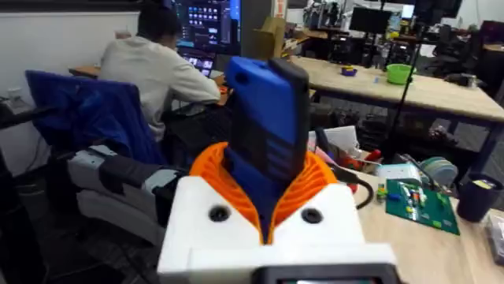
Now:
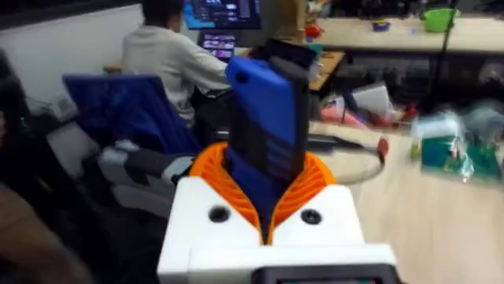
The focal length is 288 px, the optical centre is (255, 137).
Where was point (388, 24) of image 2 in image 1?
[355, 70]
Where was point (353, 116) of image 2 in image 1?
[324, 150]
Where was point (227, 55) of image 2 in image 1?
[206, 74]
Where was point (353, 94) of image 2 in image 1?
[324, 129]
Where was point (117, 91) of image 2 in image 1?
[90, 94]
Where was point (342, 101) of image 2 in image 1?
[314, 135]
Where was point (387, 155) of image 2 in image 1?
[357, 190]
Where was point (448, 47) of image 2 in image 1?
[406, 99]
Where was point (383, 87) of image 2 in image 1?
[352, 126]
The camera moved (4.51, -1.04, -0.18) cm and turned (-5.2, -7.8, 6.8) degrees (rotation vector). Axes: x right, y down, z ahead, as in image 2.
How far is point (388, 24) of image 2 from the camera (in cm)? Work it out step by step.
In image 1: (355, 70)
Lens distortion: small
With the camera's turn undone = (355, 70) rotated by (5.2, 7.8, -6.8) degrees = (394, 22)
Disparity in x = 394 − 388 = 6 px, too small to triangulate
Depth ≈ 233.8 cm
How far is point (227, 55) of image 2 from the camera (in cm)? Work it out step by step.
In image 1: (206, 74)
Lens distortion: small
With the camera's turn undone = (206, 74) rotated by (5.2, 7.8, -6.8) degrees = (236, 51)
Disparity in x = 236 − 227 = 9 px, too small to triangulate
Depth ≈ 190.4 cm
